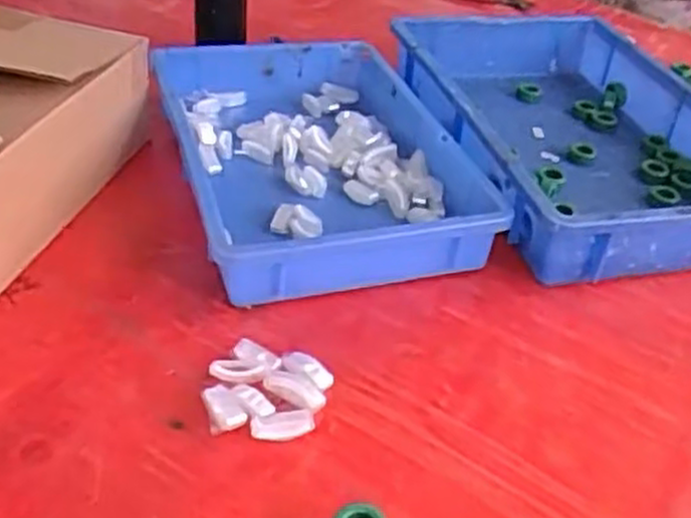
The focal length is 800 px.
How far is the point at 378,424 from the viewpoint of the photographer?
541mm

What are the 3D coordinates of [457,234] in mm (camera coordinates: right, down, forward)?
(89, -20, 633)

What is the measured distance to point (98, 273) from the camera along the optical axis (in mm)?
645

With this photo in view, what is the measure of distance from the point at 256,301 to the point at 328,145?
0.238 m

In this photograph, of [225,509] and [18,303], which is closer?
[225,509]

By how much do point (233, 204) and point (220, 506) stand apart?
31.3cm

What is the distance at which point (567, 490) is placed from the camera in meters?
0.504

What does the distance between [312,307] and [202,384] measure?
0.371 ft

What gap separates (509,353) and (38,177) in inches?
15.20

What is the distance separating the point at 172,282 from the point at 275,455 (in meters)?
0.189

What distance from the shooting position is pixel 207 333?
597mm

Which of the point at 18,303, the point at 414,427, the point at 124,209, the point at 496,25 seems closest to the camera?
the point at 414,427

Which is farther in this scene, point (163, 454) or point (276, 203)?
point (276, 203)

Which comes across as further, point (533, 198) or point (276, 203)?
point (276, 203)

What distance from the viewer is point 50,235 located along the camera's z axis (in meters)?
0.671

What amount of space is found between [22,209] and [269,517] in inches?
12.30

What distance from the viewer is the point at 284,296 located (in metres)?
0.616

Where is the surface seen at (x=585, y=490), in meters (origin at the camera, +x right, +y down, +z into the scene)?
(0.151, 0.145, 0.504)

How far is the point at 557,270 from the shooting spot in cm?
66.7

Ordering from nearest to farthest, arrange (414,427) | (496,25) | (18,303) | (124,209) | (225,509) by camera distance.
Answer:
(225,509), (414,427), (18,303), (124,209), (496,25)

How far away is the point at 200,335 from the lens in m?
0.597

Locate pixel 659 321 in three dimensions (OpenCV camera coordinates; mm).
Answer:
(257, 52, 647)

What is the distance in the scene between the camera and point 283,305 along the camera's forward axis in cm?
62.4
